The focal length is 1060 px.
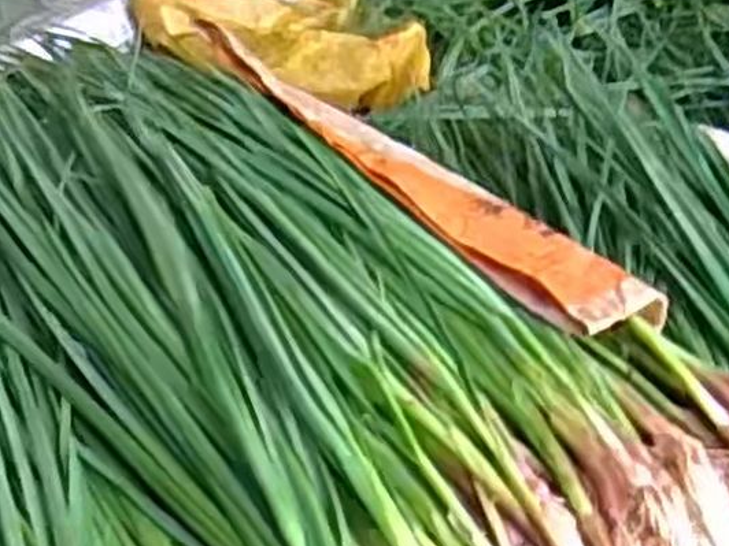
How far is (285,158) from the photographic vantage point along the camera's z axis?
2.354 feet

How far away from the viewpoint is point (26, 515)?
485 millimetres

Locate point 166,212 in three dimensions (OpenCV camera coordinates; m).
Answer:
(-0.114, -0.035, 0.605)

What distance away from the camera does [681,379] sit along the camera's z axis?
69.7cm

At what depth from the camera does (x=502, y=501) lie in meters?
0.565

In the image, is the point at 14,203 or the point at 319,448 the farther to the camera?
the point at 14,203

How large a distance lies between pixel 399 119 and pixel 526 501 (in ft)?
1.912

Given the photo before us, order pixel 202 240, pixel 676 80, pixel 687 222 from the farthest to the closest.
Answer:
pixel 676 80
pixel 687 222
pixel 202 240

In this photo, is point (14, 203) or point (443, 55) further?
point (443, 55)

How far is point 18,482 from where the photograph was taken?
49.8cm

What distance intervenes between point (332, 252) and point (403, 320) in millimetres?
61

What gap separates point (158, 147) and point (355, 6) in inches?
32.33

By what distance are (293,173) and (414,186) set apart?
10.8 centimetres

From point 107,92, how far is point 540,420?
360 millimetres

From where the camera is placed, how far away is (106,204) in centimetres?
62.9

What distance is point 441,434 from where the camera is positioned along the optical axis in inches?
22.62

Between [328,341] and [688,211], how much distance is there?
419mm

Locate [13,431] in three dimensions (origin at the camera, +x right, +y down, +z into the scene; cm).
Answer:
(-17.6, 8.0, 52.0)

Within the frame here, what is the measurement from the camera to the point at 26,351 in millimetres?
575

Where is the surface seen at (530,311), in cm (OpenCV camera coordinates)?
(10.9, 2.5, 69.9)

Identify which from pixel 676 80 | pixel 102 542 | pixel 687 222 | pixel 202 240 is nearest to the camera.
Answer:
pixel 102 542

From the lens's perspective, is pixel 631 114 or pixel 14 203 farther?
pixel 631 114

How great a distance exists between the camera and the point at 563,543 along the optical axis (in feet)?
1.827
